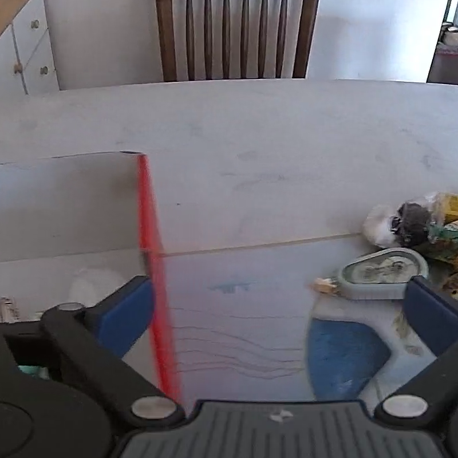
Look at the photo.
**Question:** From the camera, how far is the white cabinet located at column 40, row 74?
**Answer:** Somewhere near 99.0 cm.

